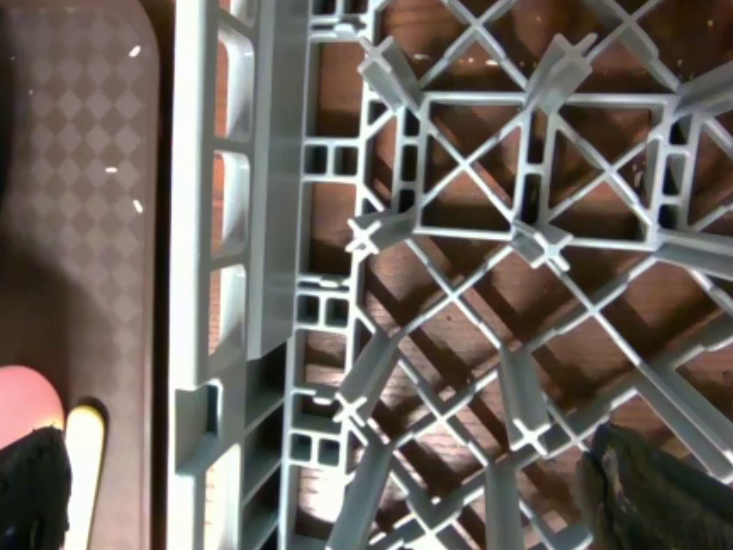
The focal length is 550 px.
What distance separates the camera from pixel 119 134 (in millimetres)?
271

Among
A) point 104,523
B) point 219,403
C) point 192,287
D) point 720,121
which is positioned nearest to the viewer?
point 192,287

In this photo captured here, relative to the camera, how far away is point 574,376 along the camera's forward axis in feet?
0.81

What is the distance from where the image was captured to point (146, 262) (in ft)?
0.91

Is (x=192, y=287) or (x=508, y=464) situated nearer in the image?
(x=192, y=287)

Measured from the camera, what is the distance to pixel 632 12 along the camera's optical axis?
220 millimetres

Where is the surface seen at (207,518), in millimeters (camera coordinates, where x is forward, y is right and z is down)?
(213, -63, 97)

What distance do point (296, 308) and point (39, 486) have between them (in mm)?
169

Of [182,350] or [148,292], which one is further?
[148,292]

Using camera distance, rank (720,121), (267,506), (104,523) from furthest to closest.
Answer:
1. (104,523)
2. (267,506)
3. (720,121)

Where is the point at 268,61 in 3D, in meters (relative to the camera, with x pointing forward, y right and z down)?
(0.200, -0.036, -0.079)

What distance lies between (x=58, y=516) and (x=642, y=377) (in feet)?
0.70

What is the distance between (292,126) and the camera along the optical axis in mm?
225

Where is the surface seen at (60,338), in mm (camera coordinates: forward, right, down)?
(295, -172, 36)

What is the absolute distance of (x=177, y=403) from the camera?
175 mm

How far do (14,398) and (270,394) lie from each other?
141 millimetres

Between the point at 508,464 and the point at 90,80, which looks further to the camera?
the point at 90,80

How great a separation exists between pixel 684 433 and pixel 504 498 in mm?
70

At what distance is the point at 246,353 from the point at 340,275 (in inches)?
2.35

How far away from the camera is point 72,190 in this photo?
28.1cm

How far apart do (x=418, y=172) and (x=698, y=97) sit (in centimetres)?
10.0

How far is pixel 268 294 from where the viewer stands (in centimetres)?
22.1

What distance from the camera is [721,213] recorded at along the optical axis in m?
0.22
